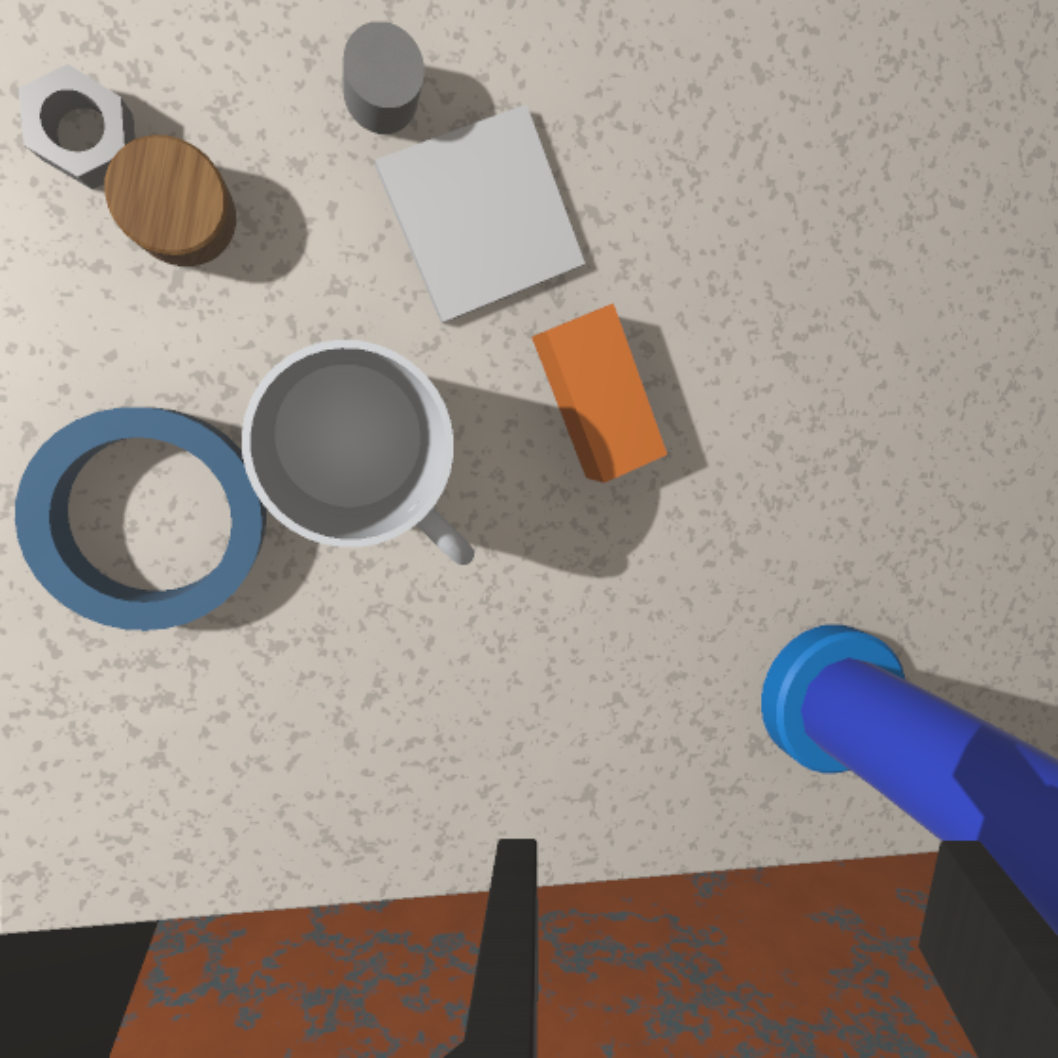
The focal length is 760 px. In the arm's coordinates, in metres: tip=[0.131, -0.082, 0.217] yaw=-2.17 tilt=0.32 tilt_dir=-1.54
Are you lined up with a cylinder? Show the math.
Cylinder: pixel (170, 201)
Going straight down, the gripper lands at: (456, 551)
Error right in the picture ≈ -0.121 m
Error up in the picture ≈ 0.165 m
Picture right, in the arm's axes = (cos(yaw), sin(yaw)) = (cos(-2.17), sin(-2.17)) = (-0.564, -0.826)
Picture up, in the arm's axes = (-sin(yaw), cos(yaw)) = (0.826, -0.564)
Move = error right * picture right + error up * picture up = -0.121 * (-0.564, -0.826) + 0.165 * (0.826, -0.564) = (0.205, 0.007) m
Goal = tip + move = (0.131, -0.082) + (0.205, 0.007) = (0.336, -0.075) m
Distance to move = sqrt(0.205^2 + 0.007^2) = 0.205 m
Lined up (within 0.02 m)? 0.205 >= 0.02, so no
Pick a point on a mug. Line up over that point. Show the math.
Mug: pixel (352, 446)
Going straight down, the gripper lands at: (456, 551)
Error right in the picture ≈ -0.051 m
Error up in the picture ≈ 0.057 m
Picture right, in the arm's axes = (cos(yaw), sin(yaw)) = (cos(-2.17), sin(-2.17)) = (-0.564, -0.826)
Picture up, in the arm's axes = (-sin(yaw), cos(yaw)) = (0.826, -0.564)
Move = error right * picture right + error up * picture up = -0.051 * (-0.564, -0.826) + 0.057 * (0.826, -0.564) = (0.076, 0.010) m
Goal = tip + move = (0.131, -0.082) + (0.076, 0.010) = (0.207, -0.072) m
Distance to move = sqrt(0.076^2 + 0.010^2) = 0.077 m
Lined up before the move (within 0.02 m)? 0.077 >= 0.02, so no
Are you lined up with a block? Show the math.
Block: pixel (599, 393)
Going straight down, the gripper lands at: (456, 551)
Error right in the picture ≈ 0.070 m
Error up in the picture ≈ 0.082 m
Picture right, in the arm's axes = (cos(yaw), sin(yaw)) = (cos(-2.17), sin(-2.17)) = (-0.564, -0.826)
Picture up, in the arm's axes = (-sin(yaw), cos(yaw)) = (0.826, -0.564)
Move = error right * picture right + error up * picture up = 0.070 * (-0.564, -0.826) + 0.082 * (0.826, -0.564) = (0.028, -0.104) m
Goal = tip + move = (0.131, -0.082) + (0.028, -0.104) = (0.159, -0.186) m
Distance to move = sqrt(0.028^2 + (-0.104)^2) = 0.108 m
Lined up (within 0.02 m)? 0.108 >= 0.02, so no
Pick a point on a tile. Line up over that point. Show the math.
Tile: pixel (480, 212)
Going straight down, the gripper lands at: (456, 551)
Error right in the picture ≈ 0.016 m
Error up in the picture ≈ 0.171 m
Picture right, in the arm's axes = (cos(yaw), sin(yaw)) = (cos(-2.17), sin(-2.17)) = (-0.564, -0.826)
Picture up, in the arm's axes = (-sin(yaw), cos(yaw)) = (0.826, -0.564)
Move = error right * picture right + error up * picture up = 0.016 * (-0.564, -0.826) + 0.171 * (0.826, -0.564) = (0.132, -0.110) m
Goal = tip + move = (0.131, -0.082) + (0.132, -0.110) = (0.263, -0.192) m
Distance to move = sqrt(0.132^2 + (-0.110)^2) = 0.172 m
Lined up before the move (within 0.02 m)? 0.172 >= 0.02, so no
